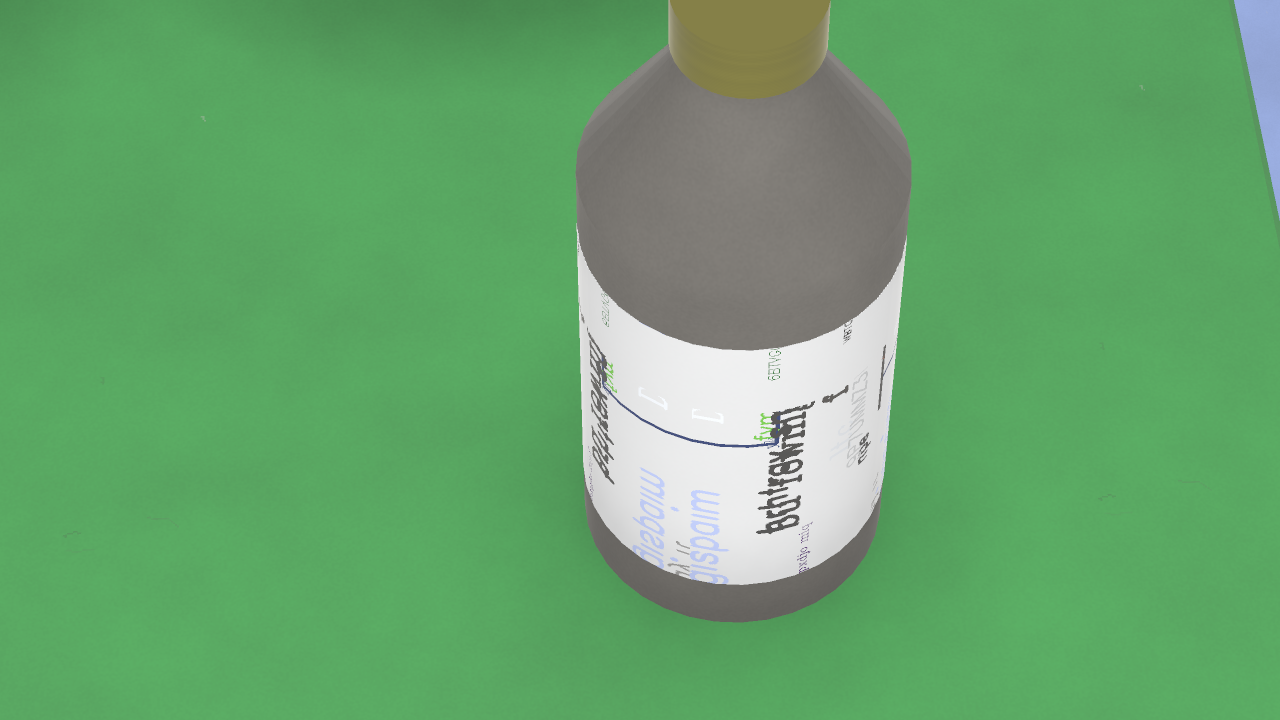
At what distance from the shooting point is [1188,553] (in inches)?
28.59

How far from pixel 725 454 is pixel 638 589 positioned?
6.4 centimetres

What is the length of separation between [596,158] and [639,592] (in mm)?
121

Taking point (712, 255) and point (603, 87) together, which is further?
point (603, 87)

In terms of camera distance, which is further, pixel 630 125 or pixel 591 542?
pixel 591 542

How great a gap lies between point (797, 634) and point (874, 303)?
9.8 centimetres

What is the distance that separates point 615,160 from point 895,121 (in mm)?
59

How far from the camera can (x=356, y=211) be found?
787mm

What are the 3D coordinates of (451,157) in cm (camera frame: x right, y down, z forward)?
(-4.6, -4.9, 79.7)

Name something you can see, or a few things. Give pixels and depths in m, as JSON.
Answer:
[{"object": "bottle", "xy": [739, 311], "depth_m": 0.629}]

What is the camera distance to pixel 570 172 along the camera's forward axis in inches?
31.26

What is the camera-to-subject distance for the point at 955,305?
2.522 feet

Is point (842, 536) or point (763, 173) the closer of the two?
point (763, 173)

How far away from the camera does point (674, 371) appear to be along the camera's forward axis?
64.8cm

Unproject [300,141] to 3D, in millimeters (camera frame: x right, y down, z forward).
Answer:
(-83, -53, 800)

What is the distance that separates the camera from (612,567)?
0.723m

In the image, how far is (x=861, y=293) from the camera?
0.639 metres

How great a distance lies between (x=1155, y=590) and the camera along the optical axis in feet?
2.363
